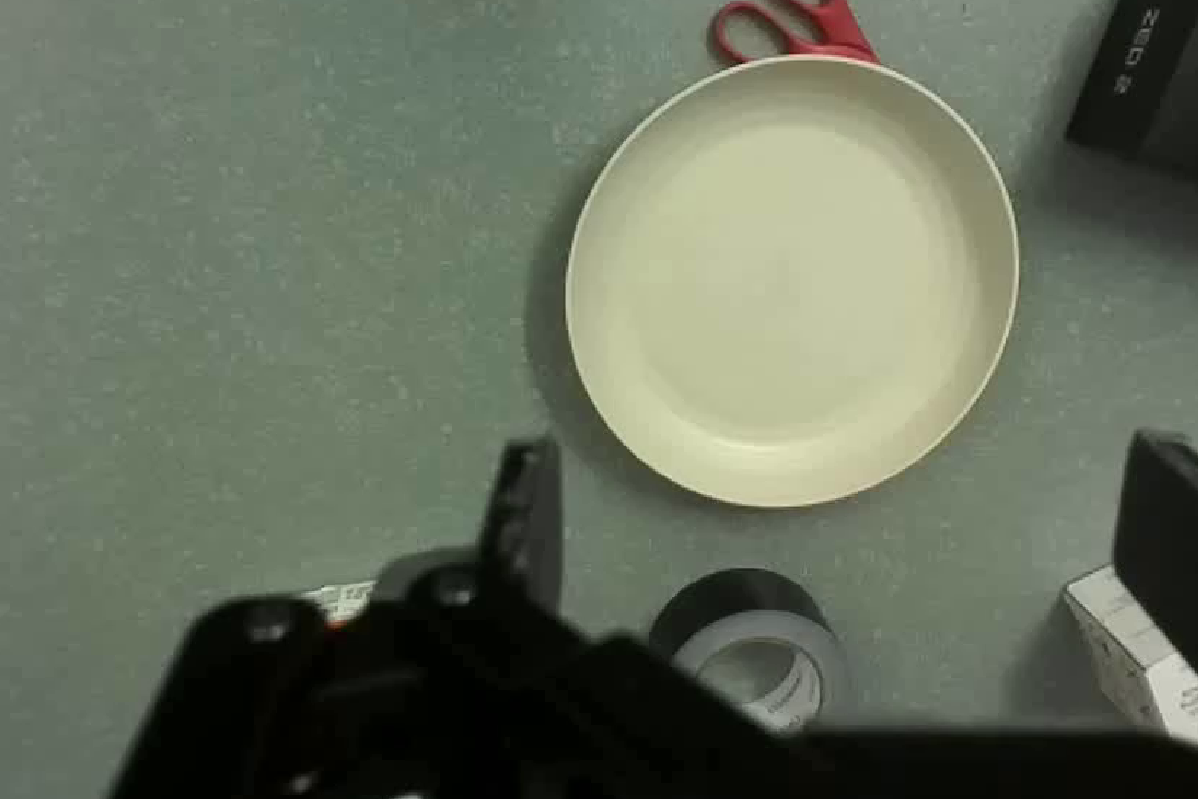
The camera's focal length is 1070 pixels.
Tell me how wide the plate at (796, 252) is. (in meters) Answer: Approximately 0.252 m.
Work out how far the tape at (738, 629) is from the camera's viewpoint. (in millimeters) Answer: I'd estimate 611 mm.
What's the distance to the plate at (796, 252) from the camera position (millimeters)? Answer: About 605 mm.
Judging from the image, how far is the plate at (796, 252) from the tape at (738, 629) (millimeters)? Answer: Around 219 mm.
